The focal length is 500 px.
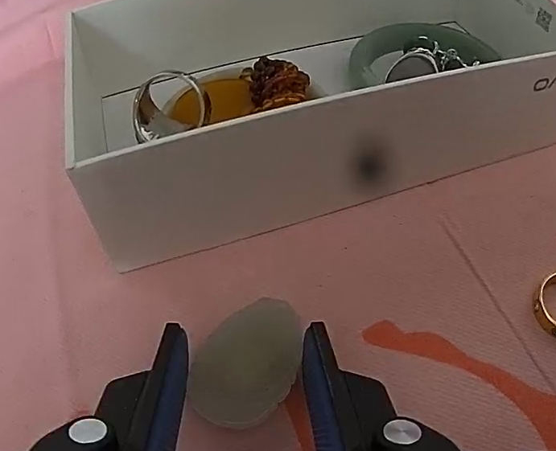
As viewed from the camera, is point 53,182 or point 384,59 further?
point 384,59

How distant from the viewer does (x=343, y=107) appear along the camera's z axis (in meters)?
0.125

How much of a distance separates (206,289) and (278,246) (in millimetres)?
26

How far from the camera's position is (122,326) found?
0.450ft

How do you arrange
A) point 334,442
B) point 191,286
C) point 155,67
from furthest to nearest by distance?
point 155,67 → point 191,286 → point 334,442

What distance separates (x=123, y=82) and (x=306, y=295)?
123 mm

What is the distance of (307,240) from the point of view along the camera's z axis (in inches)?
6.04

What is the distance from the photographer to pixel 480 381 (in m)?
0.122

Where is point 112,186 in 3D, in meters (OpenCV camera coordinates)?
(-0.042, -0.010, 0.121)

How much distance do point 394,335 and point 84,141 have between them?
0.340ft

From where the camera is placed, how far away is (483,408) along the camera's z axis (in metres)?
0.118

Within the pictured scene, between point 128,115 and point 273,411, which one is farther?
point 128,115

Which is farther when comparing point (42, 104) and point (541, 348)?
point (42, 104)

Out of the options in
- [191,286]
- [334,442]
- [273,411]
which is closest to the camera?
[334,442]

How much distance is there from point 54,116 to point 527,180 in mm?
195

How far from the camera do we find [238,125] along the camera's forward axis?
0.119 metres

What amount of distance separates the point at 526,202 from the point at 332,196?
7.1 centimetres

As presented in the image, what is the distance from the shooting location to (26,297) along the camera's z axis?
0.143m

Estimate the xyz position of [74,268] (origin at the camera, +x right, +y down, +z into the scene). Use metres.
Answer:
(-0.065, 0.014, 0.150)

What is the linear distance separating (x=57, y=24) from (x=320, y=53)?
0.139m

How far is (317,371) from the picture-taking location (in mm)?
105

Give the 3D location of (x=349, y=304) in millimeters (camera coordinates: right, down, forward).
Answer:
(21, 22, 139)

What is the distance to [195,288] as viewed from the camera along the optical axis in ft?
0.474
